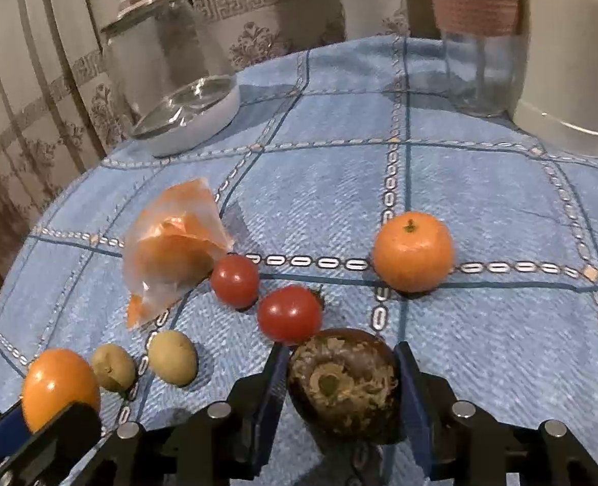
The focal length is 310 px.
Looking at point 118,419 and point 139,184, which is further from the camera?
point 139,184

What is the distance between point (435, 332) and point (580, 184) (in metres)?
0.178

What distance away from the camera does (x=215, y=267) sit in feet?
0.549

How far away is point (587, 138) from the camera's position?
7.26 inches

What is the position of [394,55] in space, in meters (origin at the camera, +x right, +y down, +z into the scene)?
(0.114, -0.246, 0.340)

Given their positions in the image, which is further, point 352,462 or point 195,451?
point 352,462

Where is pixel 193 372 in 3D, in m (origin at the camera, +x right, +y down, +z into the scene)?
(-0.054, 0.062, 0.141)

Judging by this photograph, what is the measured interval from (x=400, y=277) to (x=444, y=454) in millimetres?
90

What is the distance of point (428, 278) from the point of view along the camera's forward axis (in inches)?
5.29

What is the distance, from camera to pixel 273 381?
96 millimetres

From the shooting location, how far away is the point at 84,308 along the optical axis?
0.653 feet

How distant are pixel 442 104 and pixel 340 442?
32.5 cm

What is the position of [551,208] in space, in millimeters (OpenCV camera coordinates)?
(164, -27, 157)

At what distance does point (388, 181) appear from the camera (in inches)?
8.08

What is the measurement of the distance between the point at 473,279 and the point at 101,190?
37.6cm

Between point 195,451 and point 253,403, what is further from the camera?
point 253,403

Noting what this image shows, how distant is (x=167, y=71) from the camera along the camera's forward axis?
1.264 feet

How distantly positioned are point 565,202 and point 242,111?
362mm

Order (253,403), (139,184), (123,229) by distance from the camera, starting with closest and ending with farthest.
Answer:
(253,403)
(123,229)
(139,184)

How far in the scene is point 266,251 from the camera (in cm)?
19.2

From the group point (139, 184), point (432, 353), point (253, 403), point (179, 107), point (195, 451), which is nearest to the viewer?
point (195, 451)

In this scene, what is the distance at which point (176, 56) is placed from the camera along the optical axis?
1.255 ft

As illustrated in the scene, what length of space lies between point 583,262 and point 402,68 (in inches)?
12.61
